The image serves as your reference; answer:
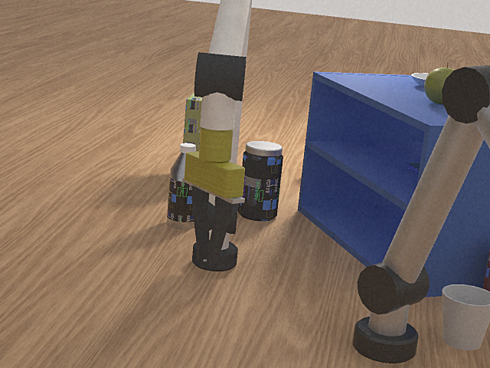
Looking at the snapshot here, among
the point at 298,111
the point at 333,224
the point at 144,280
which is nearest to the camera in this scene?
the point at 144,280

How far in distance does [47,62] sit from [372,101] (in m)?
2.060

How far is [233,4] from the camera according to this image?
4.625 feet

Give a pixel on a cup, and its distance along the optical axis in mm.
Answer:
[465, 317], 1386 mm

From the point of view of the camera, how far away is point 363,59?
4350 millimetres

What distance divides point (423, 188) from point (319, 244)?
0.562m

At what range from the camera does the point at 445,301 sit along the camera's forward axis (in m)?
1.403

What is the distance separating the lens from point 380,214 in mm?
1988

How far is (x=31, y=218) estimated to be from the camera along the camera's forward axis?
179.4cm

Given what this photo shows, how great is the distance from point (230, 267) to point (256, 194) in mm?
292

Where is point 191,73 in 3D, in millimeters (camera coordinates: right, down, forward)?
(-204, -415, 3529)

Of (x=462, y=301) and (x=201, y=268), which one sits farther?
(x=201, y=268)

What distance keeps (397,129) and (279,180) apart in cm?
30.1

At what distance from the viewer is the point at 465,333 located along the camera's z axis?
54.95 inches

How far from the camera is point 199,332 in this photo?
1.382 meters

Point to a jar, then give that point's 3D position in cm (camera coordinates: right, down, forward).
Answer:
(261, 180), at (3.3, -0.7, 187.9)

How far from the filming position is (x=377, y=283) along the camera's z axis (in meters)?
1.326

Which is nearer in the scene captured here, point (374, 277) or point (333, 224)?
point (374, 277)

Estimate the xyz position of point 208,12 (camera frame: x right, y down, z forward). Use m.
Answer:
(-0.221, -1.042, 5.696)
